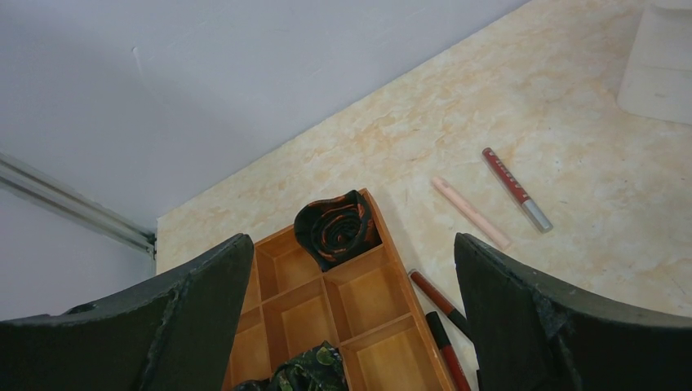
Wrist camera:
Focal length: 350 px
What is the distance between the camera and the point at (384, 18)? Roughly 0.543 meters.
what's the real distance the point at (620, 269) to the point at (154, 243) Roughly 0.726 meters.
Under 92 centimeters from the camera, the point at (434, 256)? Yes.
